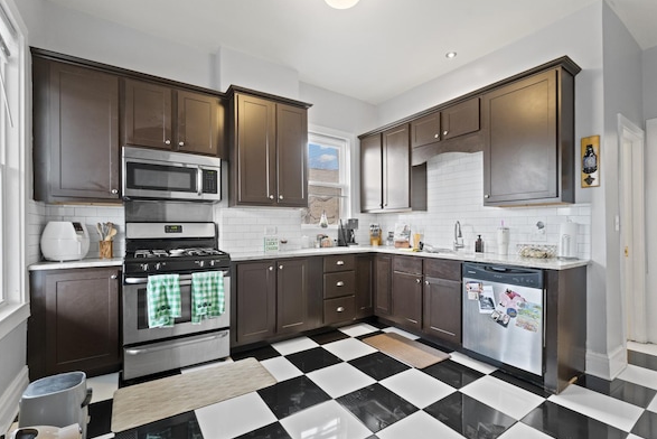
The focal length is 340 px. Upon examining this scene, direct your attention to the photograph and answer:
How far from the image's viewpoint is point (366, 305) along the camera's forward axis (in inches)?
159

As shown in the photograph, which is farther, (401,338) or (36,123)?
(401,338)

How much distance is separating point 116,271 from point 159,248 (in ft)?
1.88

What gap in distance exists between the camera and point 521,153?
2.92 m

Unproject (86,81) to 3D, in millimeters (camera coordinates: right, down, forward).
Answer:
(-2001, -1147, 2802)

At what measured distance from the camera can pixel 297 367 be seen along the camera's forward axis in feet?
9.28

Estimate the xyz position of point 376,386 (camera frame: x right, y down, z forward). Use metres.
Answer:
(0.35, 1.22, 2.49)

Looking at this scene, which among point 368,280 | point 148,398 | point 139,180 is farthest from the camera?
point 368,280

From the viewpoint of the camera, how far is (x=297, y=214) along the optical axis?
159 inches

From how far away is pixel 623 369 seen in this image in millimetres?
2778

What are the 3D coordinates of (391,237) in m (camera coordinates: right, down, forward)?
(0.88, 0.25, 4.71)

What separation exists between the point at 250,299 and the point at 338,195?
2068mm

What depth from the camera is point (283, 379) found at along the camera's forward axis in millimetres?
2627

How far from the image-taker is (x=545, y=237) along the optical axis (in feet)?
10.1

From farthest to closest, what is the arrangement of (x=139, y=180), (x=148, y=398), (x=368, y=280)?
1. (x=368, y=280)
2. (x=139, y=180)
3. (x=148, y=398)

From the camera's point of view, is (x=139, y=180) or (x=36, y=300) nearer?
(x=36, y=300)

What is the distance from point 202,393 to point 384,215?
128 inches

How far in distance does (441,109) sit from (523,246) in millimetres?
1649

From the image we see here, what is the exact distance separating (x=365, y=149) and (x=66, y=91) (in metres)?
3.32

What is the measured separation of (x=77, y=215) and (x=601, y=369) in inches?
178

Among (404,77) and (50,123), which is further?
(404,77)

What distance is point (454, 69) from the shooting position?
3.93 m

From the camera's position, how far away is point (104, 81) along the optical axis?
287 cm
